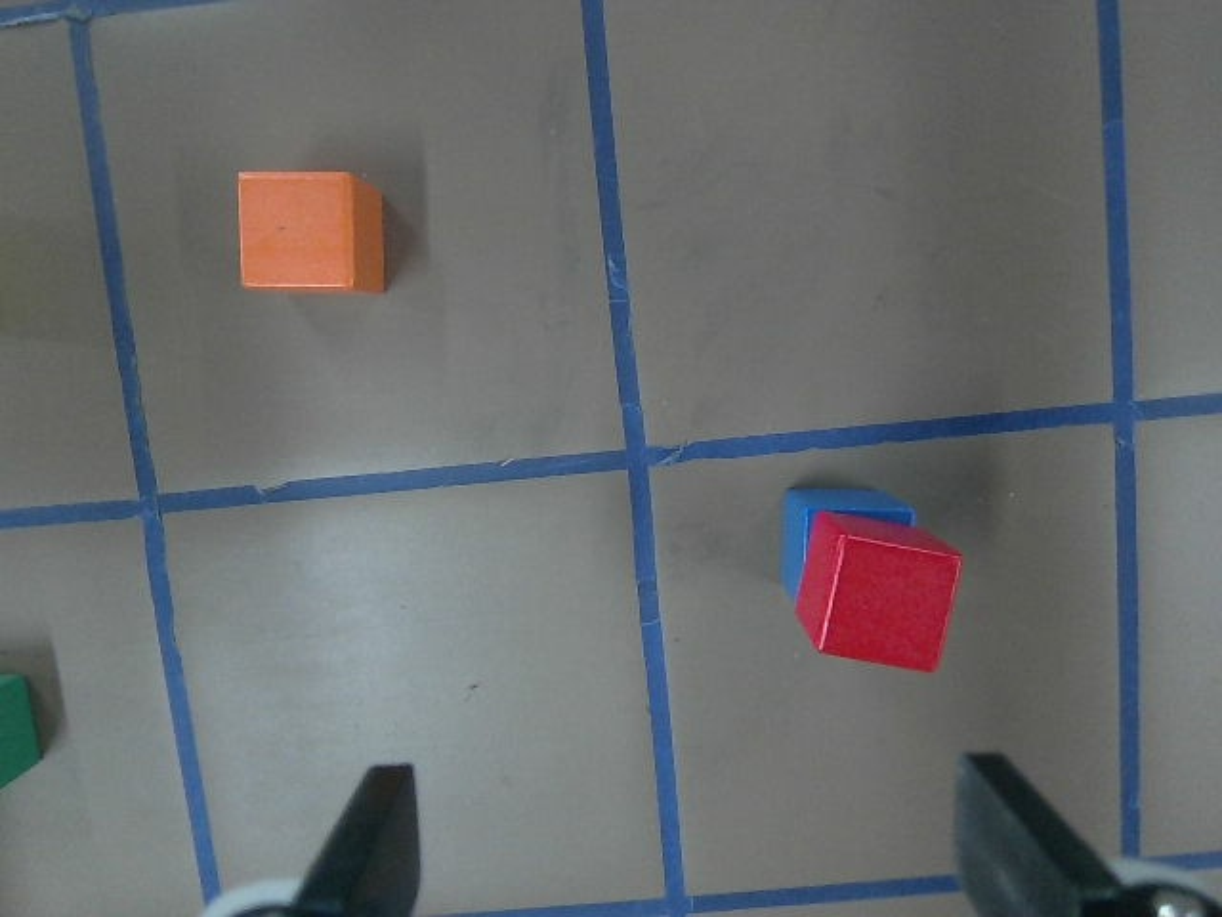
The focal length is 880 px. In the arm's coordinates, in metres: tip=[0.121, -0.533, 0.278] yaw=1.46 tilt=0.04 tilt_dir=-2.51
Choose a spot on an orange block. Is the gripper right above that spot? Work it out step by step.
Orange block: at (312, 224)
Going straight down, the gripper lands at: (657, 540)
Gap right in the picture ≈ -0.146 m
Gap up in the picture ≈ 0.147 m
Picture right, in the arm's axes = (cos(yaw), sin(yaw)) = (cos(1.46), sin(1.46)) = (0.111, 0.994)
Picture up, in the arm's axes = (-sin(yaw), cos(yaw)) = (-0.994, 0.111)
Move = gap right · picture right + gap up · picture up = -0.146 · (0.111, 0.994) + 0.147 · (-0.994, 0.111) = (-0.162, -0.129) m
Goal = tip + move = (0.121, -0.533) + (-0.162, -0.129) = (-0.041, -0.662) m
Distance to move = √((-0.162)² + (-0.129)²) = 0.207 m
Lined up (within 0.02 m)? 0.207 ≥ 0.02, so no
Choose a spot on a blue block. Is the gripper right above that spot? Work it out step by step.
Blue block: at (804, 505)
Going straight down, the gripper lands at: (657, 540)
Gap right in the picture ≈ 0.066 m
Gap up in the picture ≈ 0.021 m
Picture right, in the arm's axes = (cos(yaw), sin(yaw)) = (cos(1.46), sin(1.46)) = (0.111, 0.994)
Picture up, in the arm's axes = (-sin(yaw), cos(yaw)) = (-0.994, 0.111)
Move = gap right · picture right + gap up · picture up = 0.066 · (0.111, 0.994) + 0.021 · (-0.994, 0.111) = (-0.014, 0.068) m
Goal = tip + move = (0.121, -0.533) + (-0.014, 0.068) = (0.107, -0.465) m
Distance to move = √((-0.014)² + 0.068²) = 0.069 m
Lined up (within 0.02 m)? 0.069 ≥ 0.02, so no
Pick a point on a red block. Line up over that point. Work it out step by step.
Red block: at (875, 597)
Going straight down, the gripper lands at: (657, 540)
Gap right in the picture ≈ 0.083 m
Gap up in the picture ≈ -0.008 m
Picture right, in the arm's axes = (cos(yaw), sin(yaw)) = (cos(1.46), sin(1.46)) = (0.111, 0.994)
Picture up, in the arm's axes = (-sin(yaw), cos(yaw)) = (-0.994, 0.111)
Move = gap right · picture right + gap up · picture up = 0.083 · (0.111, 0.994) + (-0.008) · (-0.994, 0.111) = (0.017, 0.082) m
Goal = tip + move = (0.121, -0.533) + (0.017, 0.082) = (0.138, -0.451) m
Distance to move = √(0.017² + 0.082²) = 0.084 m
Lined up to begin with (within 0.02 m)? 0.084 ≥ 0.02, so no
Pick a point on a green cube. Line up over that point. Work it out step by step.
Green cube: at (20, 740)
Going straight down, the gripper lands at: (657, 540)
Gap right in the picture ≈ -0.326 m
Gap up in the picture ≈ -0.098 m
Picture right, in the arm's axes = (cos(yaw), sin(yaw)) = (cos(1.46), sin(1.46)) = (0.111, 0.994)
Picture up, in the arm's axes = (-sin(yaw), cos(yaw)) = (-0.994, 0.111)
Move = gap right · picture right + gap up · picture up = -0.326 · (0.111, 0.994) + (-0.098) · (-0.994, 0.111) = (0.061, -0.335) m
Goal = tip + move = (0.121, -0.533) + (0.061, -0.335) = (0.182, -0.868) m
Distance to move = √(0.061² + (-0.335)²) = 0.341 m
Lined up to begin with (within 0.02 m)? 0.341 ≥ 0.02, so no
